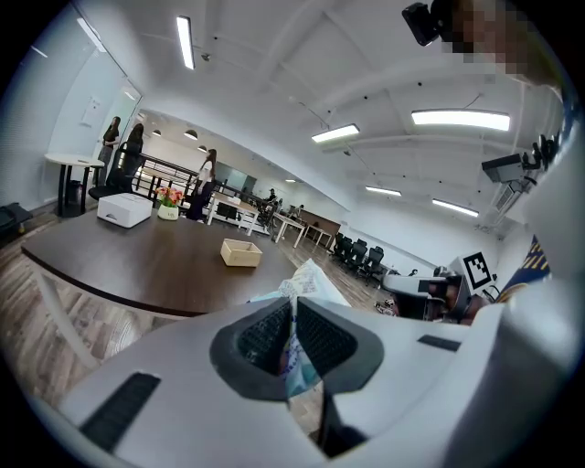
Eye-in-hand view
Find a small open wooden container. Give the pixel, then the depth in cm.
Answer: (242, 253), 58 cm
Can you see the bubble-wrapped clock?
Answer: No.
